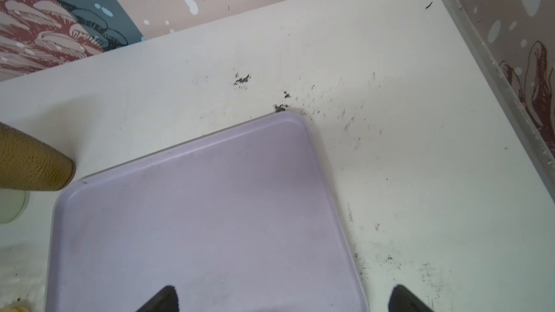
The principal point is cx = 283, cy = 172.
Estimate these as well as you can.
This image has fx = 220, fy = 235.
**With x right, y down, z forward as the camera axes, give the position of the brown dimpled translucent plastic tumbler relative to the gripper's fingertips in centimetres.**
(-32.9, -5.5, 18.8)

